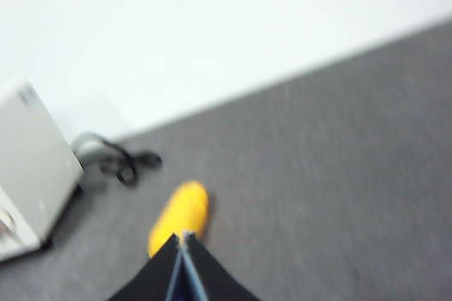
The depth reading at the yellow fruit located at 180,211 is 430 mm.
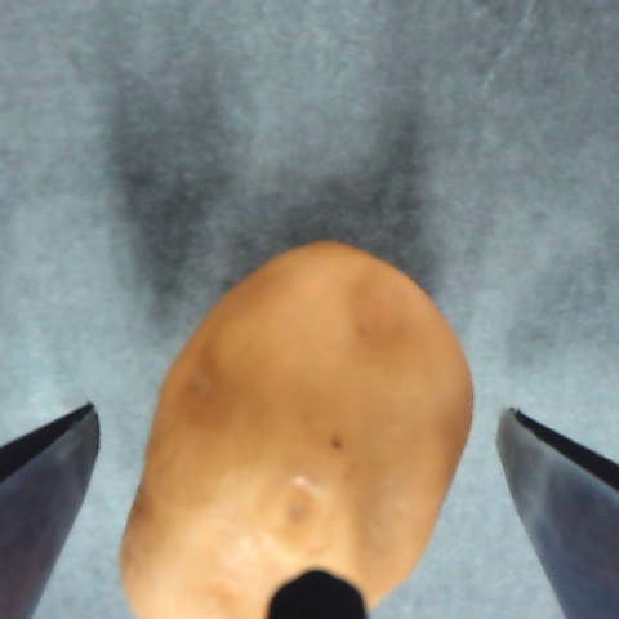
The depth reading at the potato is 104 mm.
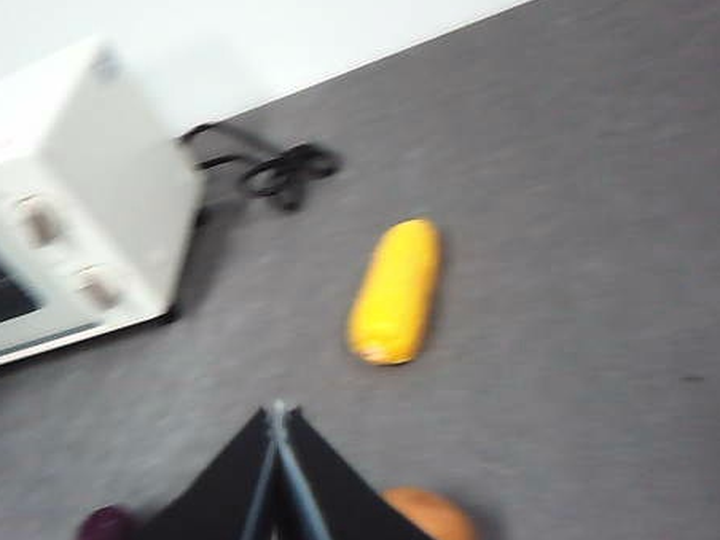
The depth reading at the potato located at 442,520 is 345 mm.
